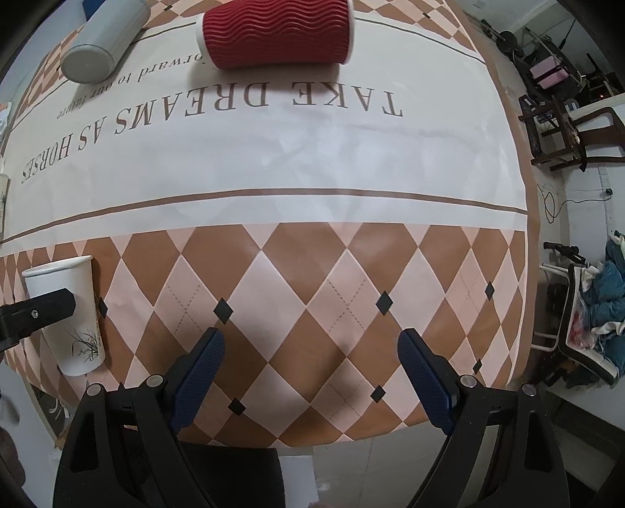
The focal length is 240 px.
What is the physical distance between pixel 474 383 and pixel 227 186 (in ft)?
0.593

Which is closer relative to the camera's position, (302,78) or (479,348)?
(302,78)

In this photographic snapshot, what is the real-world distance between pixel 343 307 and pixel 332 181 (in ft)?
0.301

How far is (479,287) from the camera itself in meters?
0.187

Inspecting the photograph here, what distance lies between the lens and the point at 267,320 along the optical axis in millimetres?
167

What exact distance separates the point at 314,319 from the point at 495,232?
0.195 m

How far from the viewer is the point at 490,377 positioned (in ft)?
0.651

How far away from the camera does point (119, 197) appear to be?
0.484 feet

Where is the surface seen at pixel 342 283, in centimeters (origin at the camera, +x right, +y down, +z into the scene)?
(2.3, 1.3, 17.2)

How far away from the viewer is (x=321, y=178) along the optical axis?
16.6 cm

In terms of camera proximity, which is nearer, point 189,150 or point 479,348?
point 189,150

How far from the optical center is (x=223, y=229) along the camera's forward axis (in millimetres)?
160

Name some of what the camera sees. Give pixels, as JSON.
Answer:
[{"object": "red ribbed cup", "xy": [273, 33]}, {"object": "grey cup", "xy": [101, 43]}]

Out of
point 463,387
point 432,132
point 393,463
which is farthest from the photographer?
point 393,463

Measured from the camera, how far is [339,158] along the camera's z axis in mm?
166

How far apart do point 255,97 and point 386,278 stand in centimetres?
17.7

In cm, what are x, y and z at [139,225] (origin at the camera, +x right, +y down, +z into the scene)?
(-13.4, -3.1, 15.2)

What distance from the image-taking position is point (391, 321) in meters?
0.178
